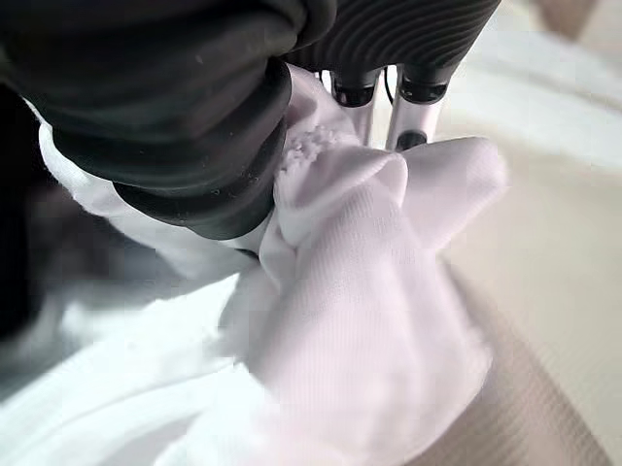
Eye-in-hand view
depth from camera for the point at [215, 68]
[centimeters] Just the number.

4.9

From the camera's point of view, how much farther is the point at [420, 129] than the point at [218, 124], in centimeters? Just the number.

5.7

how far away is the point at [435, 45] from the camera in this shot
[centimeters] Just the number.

8.6

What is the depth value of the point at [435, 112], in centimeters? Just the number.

11.5

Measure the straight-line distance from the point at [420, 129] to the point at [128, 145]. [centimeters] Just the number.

10.2

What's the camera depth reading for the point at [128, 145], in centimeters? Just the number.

6.1

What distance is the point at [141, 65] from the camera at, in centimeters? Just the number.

4.4

